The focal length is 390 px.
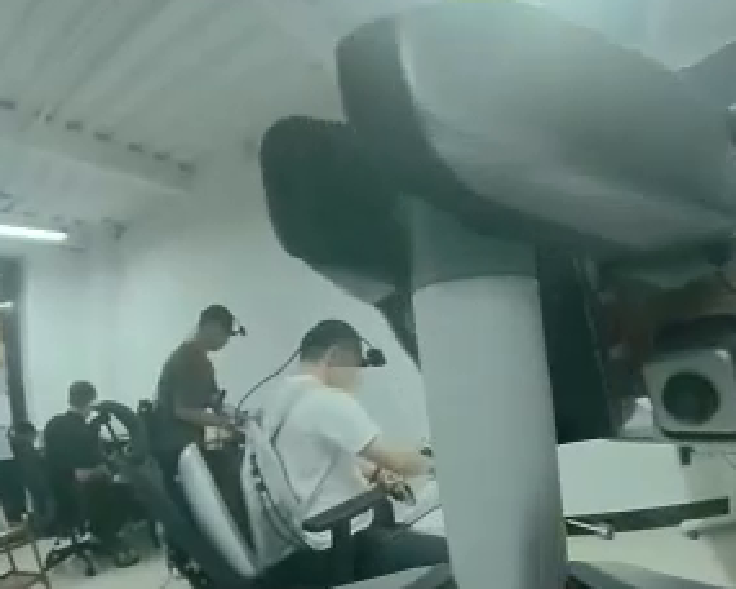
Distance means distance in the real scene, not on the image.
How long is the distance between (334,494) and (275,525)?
196mm

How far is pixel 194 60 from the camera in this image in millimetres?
2296

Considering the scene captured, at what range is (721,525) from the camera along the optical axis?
1.15 metres

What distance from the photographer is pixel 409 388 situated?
85.75 inches

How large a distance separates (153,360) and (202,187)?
151.4cm

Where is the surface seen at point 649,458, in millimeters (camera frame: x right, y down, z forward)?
(1360, 808, 1465)

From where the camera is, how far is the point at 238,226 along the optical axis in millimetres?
3083

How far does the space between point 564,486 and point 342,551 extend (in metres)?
1.31

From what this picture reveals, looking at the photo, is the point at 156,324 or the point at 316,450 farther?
the point at 156,324

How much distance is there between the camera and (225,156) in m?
3.31

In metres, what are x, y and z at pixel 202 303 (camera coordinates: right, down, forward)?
(-1.299, 0.049, 3.190)

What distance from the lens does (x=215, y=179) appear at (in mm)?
3331

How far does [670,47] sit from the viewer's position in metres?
1.67

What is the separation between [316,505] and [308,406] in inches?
11.21

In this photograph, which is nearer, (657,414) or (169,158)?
(657,414)

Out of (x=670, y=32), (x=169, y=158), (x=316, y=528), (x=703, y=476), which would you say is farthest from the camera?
(x=169, y=158)

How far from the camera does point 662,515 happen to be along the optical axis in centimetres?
137.3
